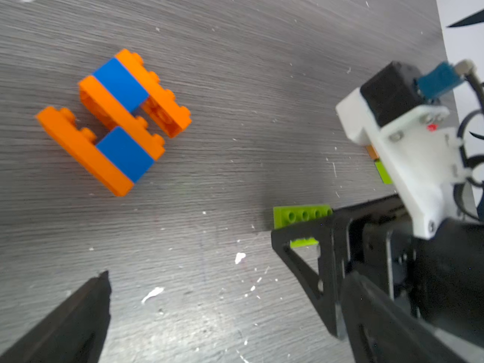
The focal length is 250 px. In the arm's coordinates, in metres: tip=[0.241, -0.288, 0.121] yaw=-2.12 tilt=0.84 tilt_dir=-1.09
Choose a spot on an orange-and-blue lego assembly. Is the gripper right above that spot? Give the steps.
Orange-and-blue lego assembly: pixel (113, 121)
Going straight down, the gripper lands at: (148, 254)
Offset right in the image ~ -0.035 m
Offset up in the image ~ 0.083 m
Image right, in the arm's axes = (cos(yaw), sin(yaw)) = (cos(-2.12), sin(-2.12)) = (-0.522, -0.853)
Image up, in the arm's axes = (-sin(yaw), cos(yaw)) = (0.853, -0.522)
Move = offset right * image right + offset up * image up = -0.035 * (-0.522, -0.853) + 0.083 * (0.853, -0.522) = (0.089, -0.013) m
Target = tip + move = (0.241, -0.288) + (0.089, -0.013) = (0.330, -0.301) m
Length of the move = sqrt(0.089**2 + (-0.013)**2) = 0.090 m
Lined up (within 0.02 m)? 0.090 >= 0.02, so no
